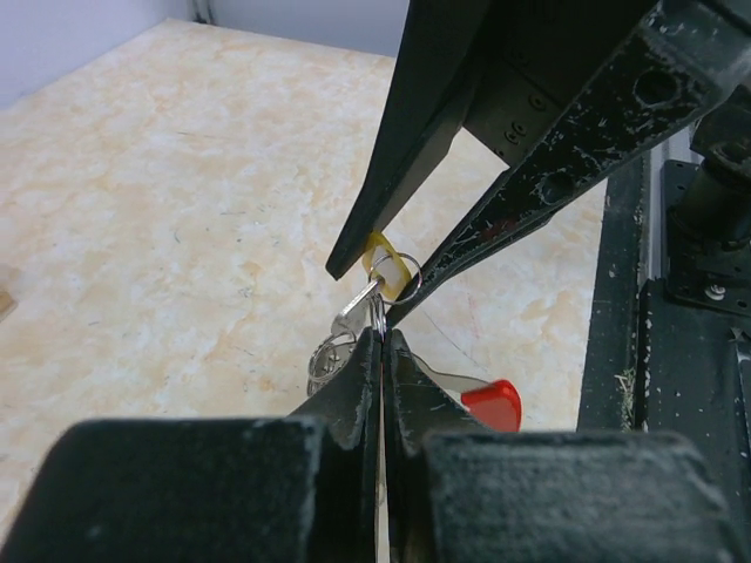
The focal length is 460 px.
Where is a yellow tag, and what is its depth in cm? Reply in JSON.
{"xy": [394, 272], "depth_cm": 15.4}
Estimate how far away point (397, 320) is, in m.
0.163
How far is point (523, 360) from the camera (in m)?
0.336
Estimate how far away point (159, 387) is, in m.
0.319
